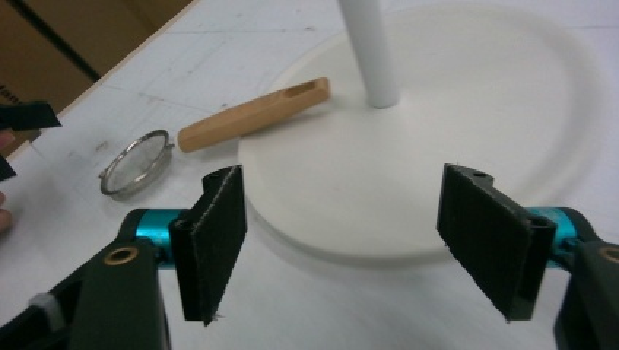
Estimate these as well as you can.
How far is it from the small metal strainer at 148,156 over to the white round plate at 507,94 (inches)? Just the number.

11.0

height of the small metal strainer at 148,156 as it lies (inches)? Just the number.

0.6

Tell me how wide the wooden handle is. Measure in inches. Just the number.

0.7

